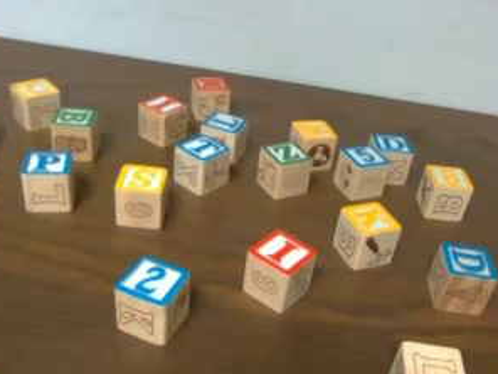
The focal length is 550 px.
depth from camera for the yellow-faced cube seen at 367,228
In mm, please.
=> Roughly 344 millimeters from the viewpoint.
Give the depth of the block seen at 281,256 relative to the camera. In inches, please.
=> It's about 12.2 inches away.
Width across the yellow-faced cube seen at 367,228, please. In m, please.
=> The yellow-faced cube seen at 367,228: about 0.041 meters.
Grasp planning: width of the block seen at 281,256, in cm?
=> 4.3 centimeters wide.
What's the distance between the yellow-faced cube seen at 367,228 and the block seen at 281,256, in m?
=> Approximately 0.067 meters.
